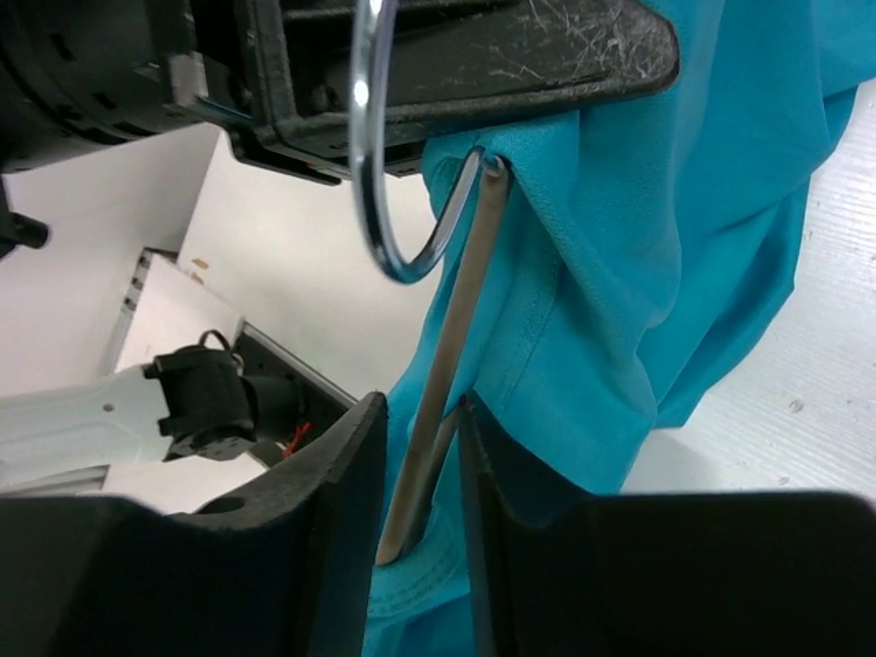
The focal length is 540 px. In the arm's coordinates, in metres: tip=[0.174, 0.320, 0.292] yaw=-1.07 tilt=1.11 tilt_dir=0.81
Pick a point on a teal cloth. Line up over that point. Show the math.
Teal cloth: pixel (643, 266)
Going straight down, the gripper lands at: (637, 407)
Gap right in the image ≈ 0.056 m
Gap up in the image ≈ 0.036 m
Image right, in the arm's axes = (cos(yaw), sin(yaw)) = (cos(-1.07), sin(-1.07)) = (0.480, -0.877)
Image up, in the arm's axes = (-sin(yaw), cos(yaw)) = (0.877, 0.480)
Move = gap right × image right + gap up × image up = 0.056 × (0.480, -0.877) + 0.036 × (0.877, 0.480) = (0.058, -0.032) m
Target = tip + move = (0.174, 0.320) + (0.058, -0.032) = (0.232, 0.288) m
Length of the move = √(0.058² + (-0.032)²) = 0.066 m
Lined up already (within 0.02 m)? 0.066 ≥ 0.02, so no
